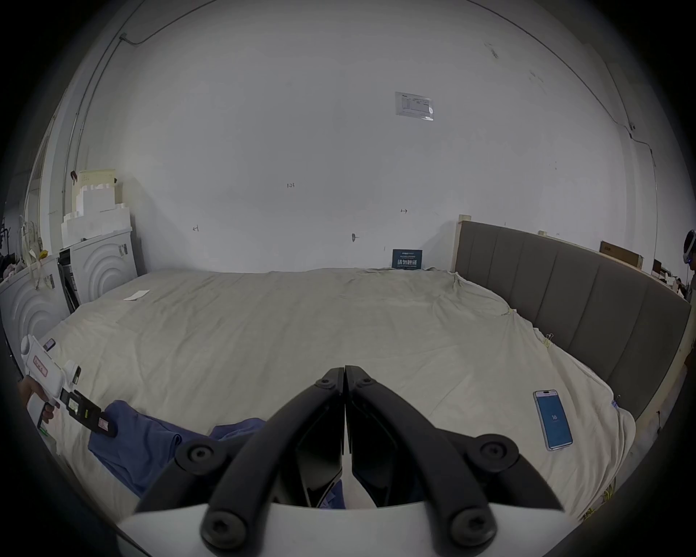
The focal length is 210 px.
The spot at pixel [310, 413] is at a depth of 6 centimeters.
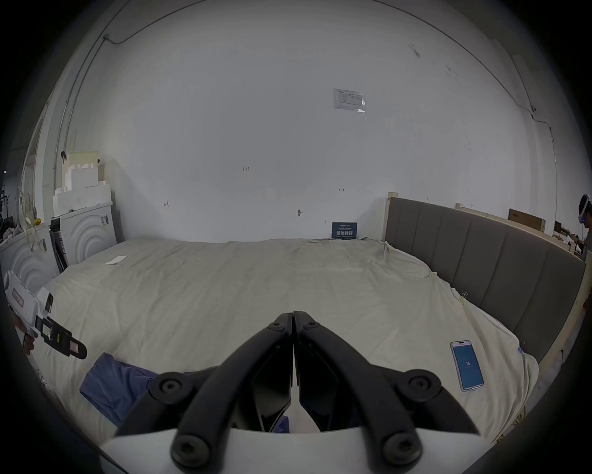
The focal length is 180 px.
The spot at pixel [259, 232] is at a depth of 113 centimeters.
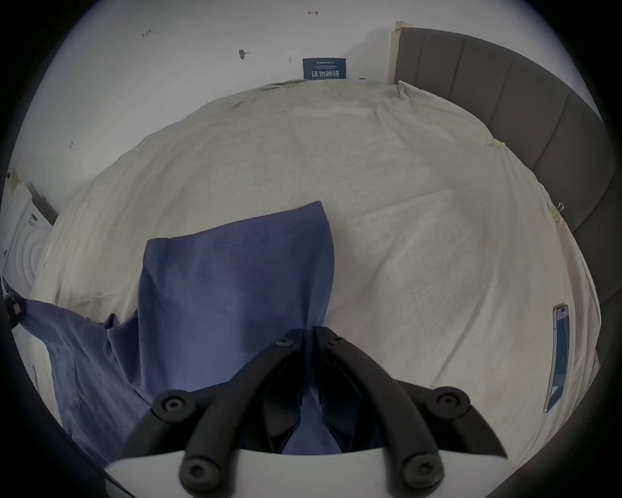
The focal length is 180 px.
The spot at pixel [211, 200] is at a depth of 18 centimeters.
